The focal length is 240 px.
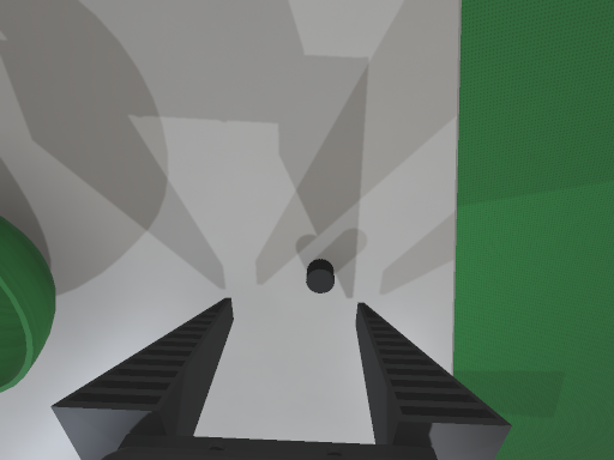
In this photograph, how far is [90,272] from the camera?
152 mm

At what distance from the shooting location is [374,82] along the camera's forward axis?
0.107m

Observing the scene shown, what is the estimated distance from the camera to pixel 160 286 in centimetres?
15.3

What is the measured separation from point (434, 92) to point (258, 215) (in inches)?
3.96

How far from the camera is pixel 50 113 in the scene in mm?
118

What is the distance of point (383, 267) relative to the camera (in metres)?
0.140

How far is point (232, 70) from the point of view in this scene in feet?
0.354

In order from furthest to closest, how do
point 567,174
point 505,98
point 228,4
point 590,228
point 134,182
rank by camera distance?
point 590,228
point 567,174
point 505,98
point 134,182
point 228,4

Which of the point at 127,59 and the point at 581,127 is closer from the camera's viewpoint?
the point at 127,59

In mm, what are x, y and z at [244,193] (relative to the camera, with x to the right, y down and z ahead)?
(-33, -19, 128)

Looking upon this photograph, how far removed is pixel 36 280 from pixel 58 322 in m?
0.072

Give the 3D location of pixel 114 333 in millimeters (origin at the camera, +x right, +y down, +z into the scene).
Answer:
(-134, 72, 170)

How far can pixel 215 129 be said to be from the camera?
0.117 m

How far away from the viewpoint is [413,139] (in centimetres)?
11.5

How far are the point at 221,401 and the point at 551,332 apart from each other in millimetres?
1594

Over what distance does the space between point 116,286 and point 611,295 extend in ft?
5.670

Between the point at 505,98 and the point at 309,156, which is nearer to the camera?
the point at 309,156
